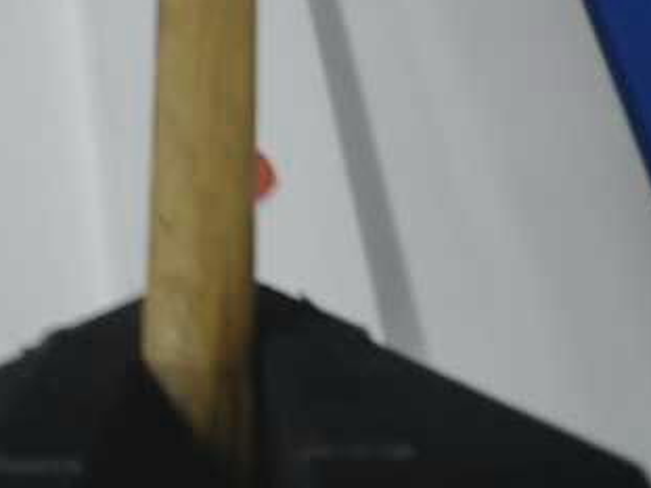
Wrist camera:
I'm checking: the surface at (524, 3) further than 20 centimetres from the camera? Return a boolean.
True
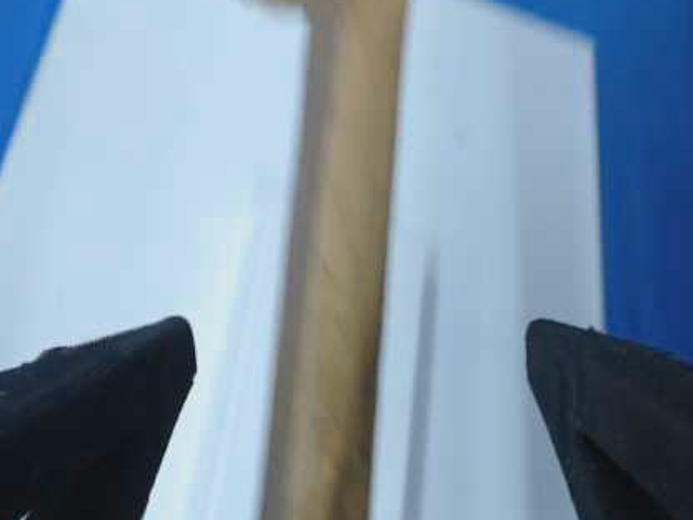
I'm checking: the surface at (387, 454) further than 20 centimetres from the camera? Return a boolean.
True
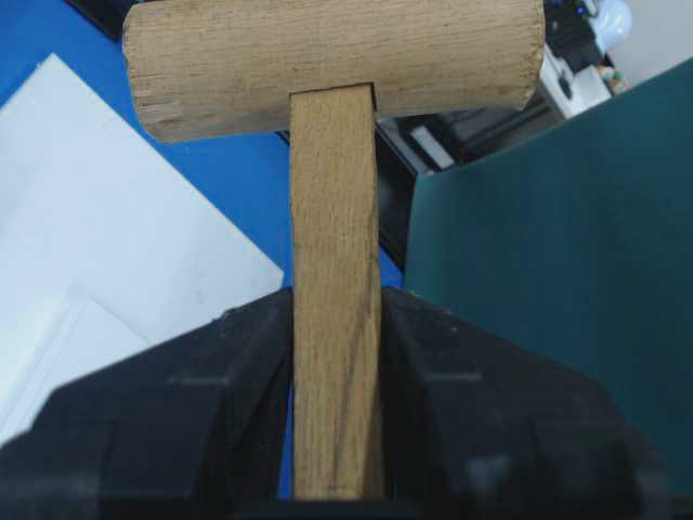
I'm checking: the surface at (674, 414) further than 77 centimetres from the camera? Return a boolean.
False
